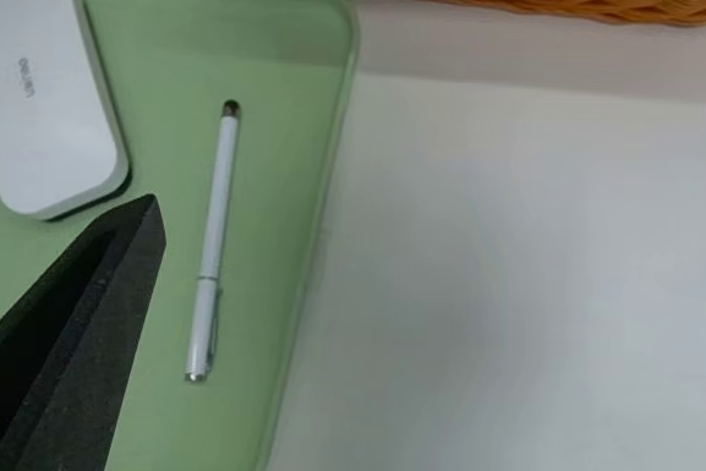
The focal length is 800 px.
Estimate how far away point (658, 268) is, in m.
0.34
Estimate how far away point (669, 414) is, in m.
0.33
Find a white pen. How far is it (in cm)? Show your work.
Location: (206, 306)
Edges: (197, 380), (233, 100)
Span in the image = sqrt((233 - 197)^2 + (380 - 100)^2) = 282 px
Physical span: about 13.7 cm
Depth = focal length * physical span / span in the image = 800 * 13.7 / 282 = 38.9 cm
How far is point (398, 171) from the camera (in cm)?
37.6
